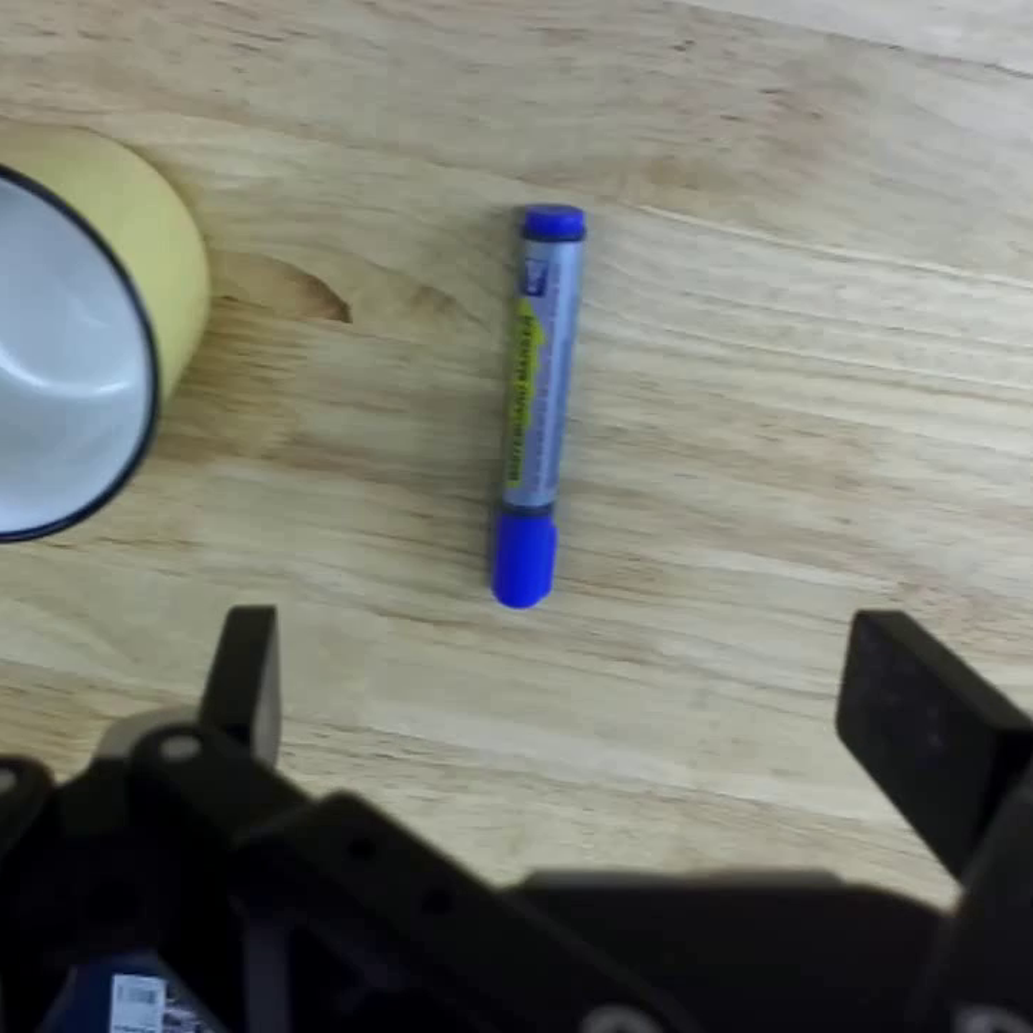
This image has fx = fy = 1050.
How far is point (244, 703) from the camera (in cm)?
12.7
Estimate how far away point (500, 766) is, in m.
0.399
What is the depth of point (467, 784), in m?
0.404
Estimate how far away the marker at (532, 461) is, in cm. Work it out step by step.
Real span ≈ 12.9 cm
Edges: (519, 609), (555, 206)
Span in pixels = √((555 − 519)² + (609 − 206)²) = 405 px
Depth = focal length × real span ÷ span in pixels = 1050 × 12.9 ÷ 405 = 33.4 cm
